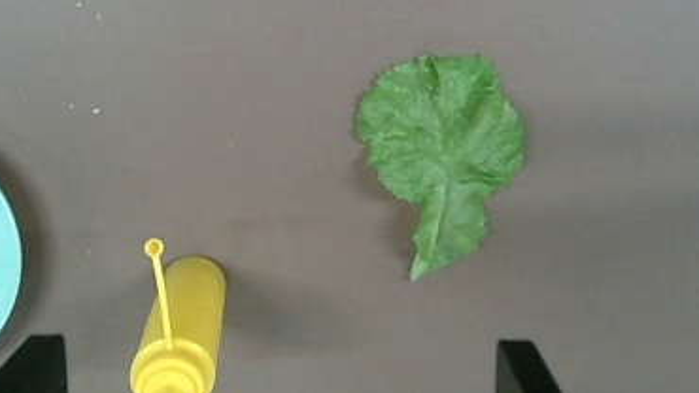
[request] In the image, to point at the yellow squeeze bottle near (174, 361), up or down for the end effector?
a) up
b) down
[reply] b) down
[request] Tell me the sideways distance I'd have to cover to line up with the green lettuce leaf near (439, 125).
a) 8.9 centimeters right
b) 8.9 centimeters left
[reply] a) 8.9 centimeters right
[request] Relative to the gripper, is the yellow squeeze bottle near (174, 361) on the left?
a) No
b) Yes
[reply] b) Yes
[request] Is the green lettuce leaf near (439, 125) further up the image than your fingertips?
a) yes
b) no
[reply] a) yes
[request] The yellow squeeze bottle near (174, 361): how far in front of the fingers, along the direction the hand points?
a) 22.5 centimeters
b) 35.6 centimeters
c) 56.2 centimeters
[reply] a) 22.5 centimeters
